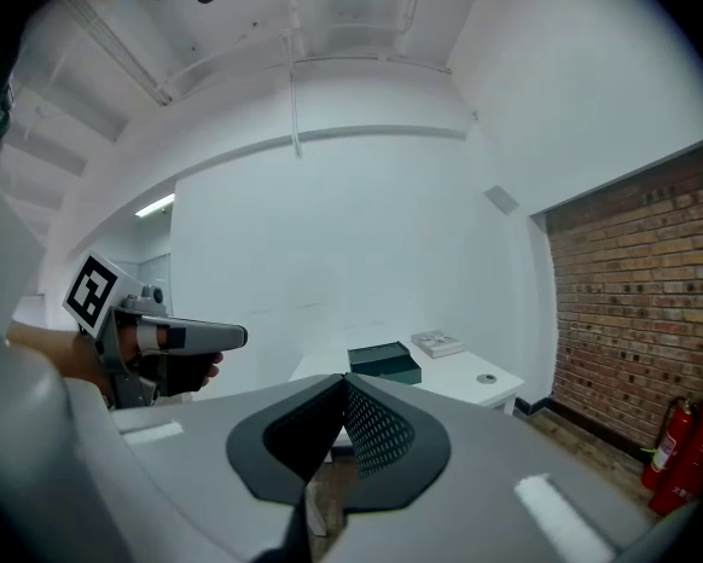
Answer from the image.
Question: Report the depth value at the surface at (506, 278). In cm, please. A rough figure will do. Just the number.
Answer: 101

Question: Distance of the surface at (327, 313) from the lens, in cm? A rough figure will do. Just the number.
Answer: 97

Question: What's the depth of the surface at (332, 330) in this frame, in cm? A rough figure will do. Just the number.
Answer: 97

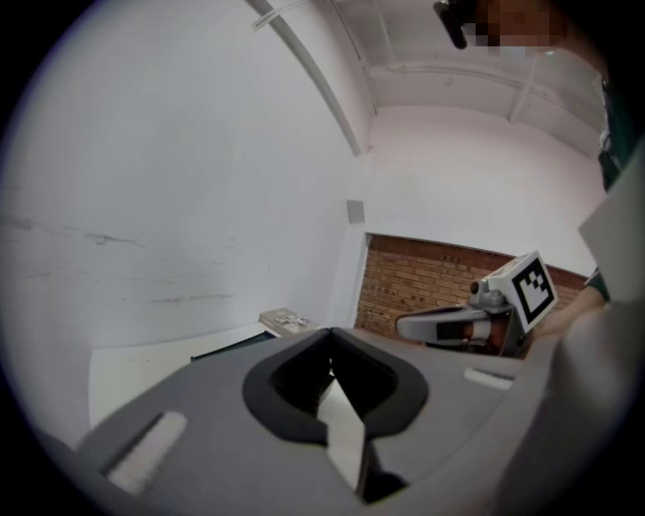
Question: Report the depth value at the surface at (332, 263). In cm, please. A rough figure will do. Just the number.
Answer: 120

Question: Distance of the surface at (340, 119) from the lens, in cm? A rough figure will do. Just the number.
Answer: 88

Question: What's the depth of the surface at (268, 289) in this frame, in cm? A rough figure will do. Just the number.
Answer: 66

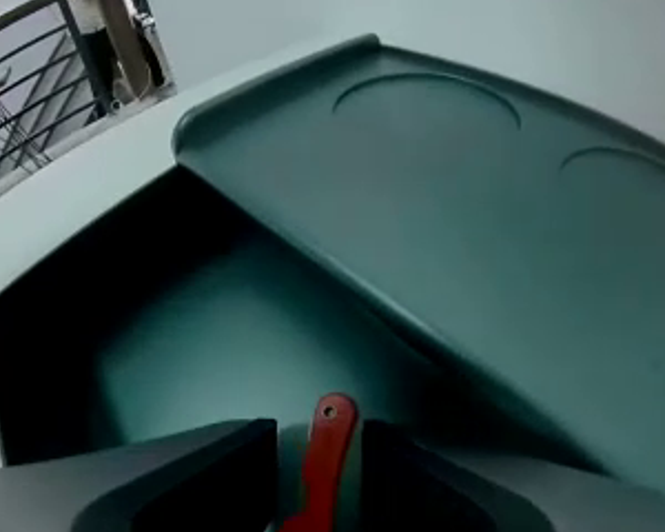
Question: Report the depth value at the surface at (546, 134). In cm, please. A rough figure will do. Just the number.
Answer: 12

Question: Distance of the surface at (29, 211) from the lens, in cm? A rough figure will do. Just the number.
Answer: 23

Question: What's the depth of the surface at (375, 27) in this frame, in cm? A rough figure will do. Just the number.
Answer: 37

